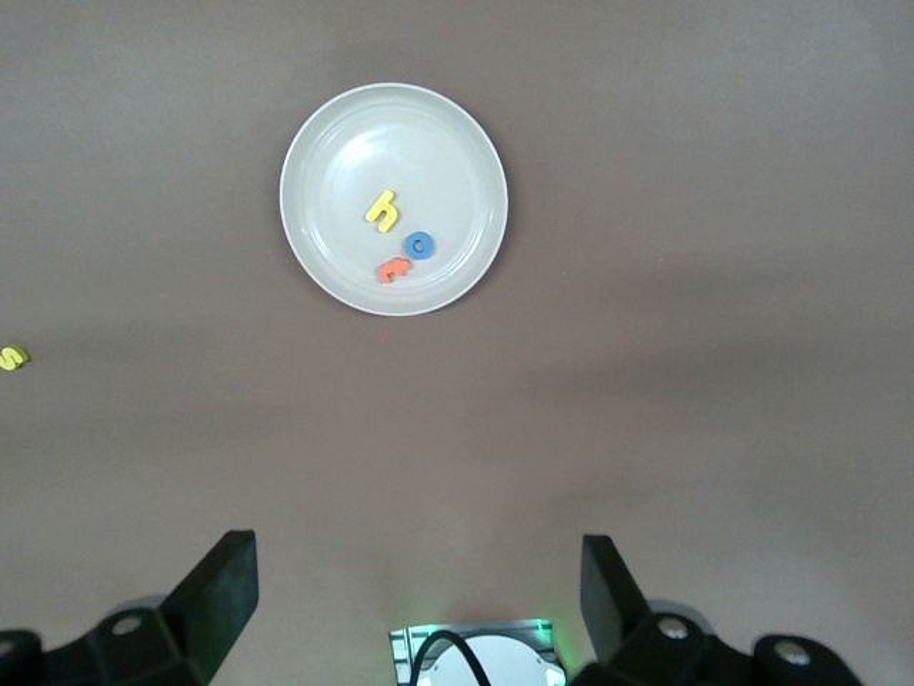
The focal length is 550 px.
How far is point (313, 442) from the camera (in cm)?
58.3
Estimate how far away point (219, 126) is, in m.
0.48
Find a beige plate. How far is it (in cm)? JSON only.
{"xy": [343, 157], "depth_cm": 48.5}
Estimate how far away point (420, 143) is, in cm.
48.3
